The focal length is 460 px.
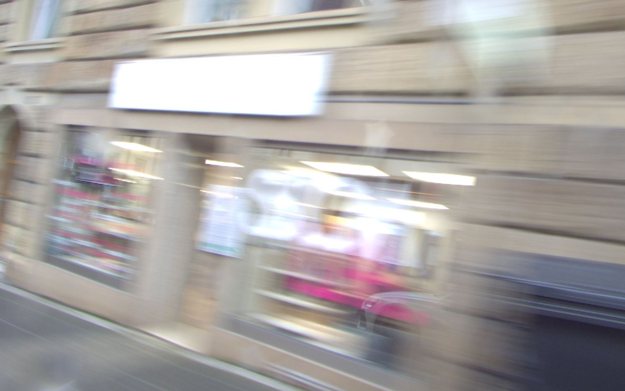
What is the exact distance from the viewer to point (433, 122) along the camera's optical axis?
391 centimetres

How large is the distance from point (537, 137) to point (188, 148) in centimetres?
396

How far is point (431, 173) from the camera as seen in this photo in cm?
485

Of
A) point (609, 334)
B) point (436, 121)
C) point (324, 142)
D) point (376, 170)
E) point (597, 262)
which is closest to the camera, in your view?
point (609, 334)

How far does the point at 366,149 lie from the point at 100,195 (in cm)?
452

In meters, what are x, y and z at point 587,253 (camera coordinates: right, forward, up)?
(1.90, 3.09, -0.39)

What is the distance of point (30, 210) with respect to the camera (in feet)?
23.1

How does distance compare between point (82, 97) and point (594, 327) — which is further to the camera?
point (82, 97)

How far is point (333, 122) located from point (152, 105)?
8.54 feet

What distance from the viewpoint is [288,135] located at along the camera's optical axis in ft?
15.2

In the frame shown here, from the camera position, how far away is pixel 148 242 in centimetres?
550

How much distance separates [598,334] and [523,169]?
5.21ft

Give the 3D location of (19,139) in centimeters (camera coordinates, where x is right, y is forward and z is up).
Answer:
(-524, 845, 95)

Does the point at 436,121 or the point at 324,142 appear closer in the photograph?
the point at 436,121

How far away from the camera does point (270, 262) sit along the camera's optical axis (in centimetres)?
531

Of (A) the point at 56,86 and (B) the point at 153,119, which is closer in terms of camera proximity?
(B) the point at 153,119

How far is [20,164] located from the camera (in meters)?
8.24

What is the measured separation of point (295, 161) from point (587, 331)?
167 inches

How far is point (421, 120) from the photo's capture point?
13.0 ft

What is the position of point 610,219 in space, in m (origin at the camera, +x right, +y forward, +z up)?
(2.03, 3.06, -0.16)

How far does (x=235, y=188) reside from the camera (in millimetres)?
4896

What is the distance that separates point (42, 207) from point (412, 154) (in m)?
5.63

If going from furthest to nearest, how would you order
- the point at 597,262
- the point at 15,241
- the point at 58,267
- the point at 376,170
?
the point at 15,241 → the point at 58,267 → the point at 376,170 → the point at 597,262
